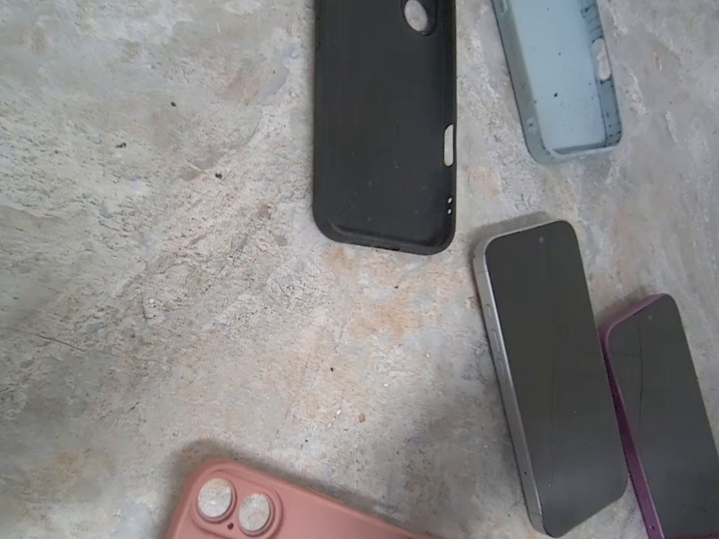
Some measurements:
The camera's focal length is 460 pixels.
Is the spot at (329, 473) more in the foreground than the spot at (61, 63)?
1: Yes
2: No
2
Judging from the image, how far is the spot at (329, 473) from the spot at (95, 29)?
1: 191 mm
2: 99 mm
1
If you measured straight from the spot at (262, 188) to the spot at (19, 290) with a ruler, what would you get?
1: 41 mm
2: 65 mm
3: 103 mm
3
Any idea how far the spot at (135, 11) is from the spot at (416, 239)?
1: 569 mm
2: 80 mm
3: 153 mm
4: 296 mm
3
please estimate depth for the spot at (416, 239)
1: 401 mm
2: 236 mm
2
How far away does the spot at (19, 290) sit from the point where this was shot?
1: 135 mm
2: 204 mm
1
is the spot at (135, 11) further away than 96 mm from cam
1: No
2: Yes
2
